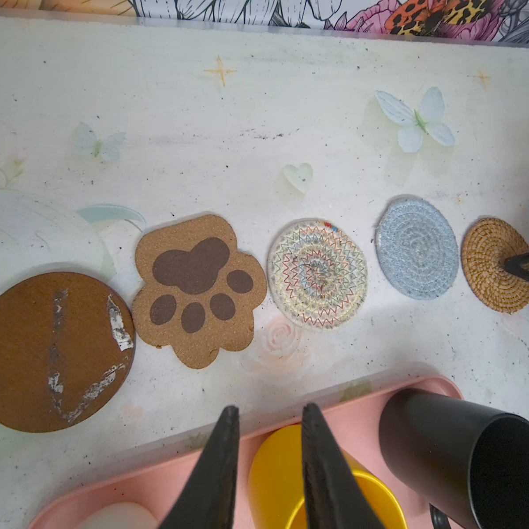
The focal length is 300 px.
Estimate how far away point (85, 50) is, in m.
0.29
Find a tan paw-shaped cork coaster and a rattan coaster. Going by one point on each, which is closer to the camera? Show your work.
Tan paw-shaped cork coaster: pixel (199, 298), depth ≈ 26.2 cm
Rattan coaster: pixel (492, 241), depth ≈ 36.5 cm
Depths: 26.2 < 36.5
Closer: tan paw-shaped cork coaster
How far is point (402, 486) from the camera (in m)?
0.28
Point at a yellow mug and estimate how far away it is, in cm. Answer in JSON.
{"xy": [275, 482], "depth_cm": 19.2}
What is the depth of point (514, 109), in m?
0.43
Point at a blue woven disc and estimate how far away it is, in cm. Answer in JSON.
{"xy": [416, 239], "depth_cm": 33.3}
